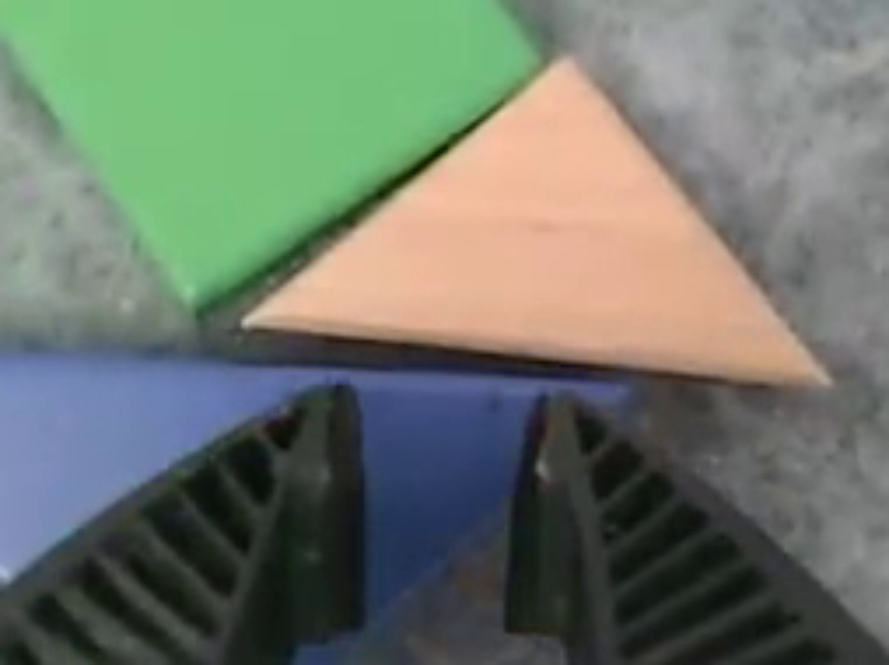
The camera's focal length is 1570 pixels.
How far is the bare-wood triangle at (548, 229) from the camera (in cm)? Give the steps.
True span ≈ 2.5 cm
Endpoints: (534, 357), (567, 61)
Apparent span = √((567 - 534)² + (357 - 61)²) = 298 px
Depth = focal length · true span / apparent span = 1570 · 2.5 / 298 = 13.2 cm
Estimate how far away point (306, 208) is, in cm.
12.9
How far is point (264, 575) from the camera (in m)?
0.106
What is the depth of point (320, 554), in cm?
11.3
